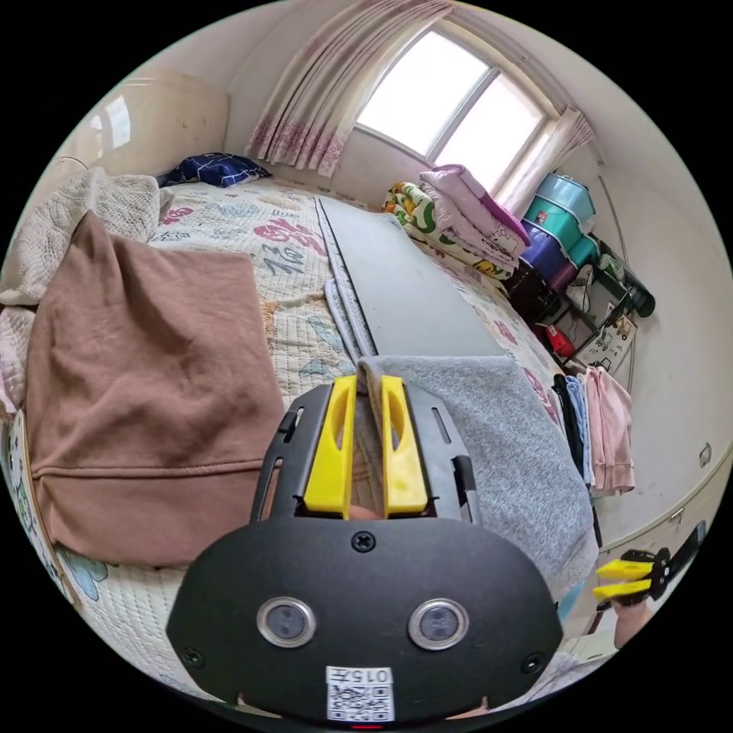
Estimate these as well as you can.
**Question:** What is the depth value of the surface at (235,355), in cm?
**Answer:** roughly 20.4 cm

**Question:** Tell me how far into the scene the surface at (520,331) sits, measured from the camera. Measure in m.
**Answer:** roughly 1.112 m

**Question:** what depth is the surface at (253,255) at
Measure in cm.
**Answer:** roughly 40.3 cm

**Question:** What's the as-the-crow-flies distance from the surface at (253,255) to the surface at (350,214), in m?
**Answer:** roughly 0.876 m

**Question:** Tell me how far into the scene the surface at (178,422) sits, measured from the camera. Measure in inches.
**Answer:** roughly 5.4 in

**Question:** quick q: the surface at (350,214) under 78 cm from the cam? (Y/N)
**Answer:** N

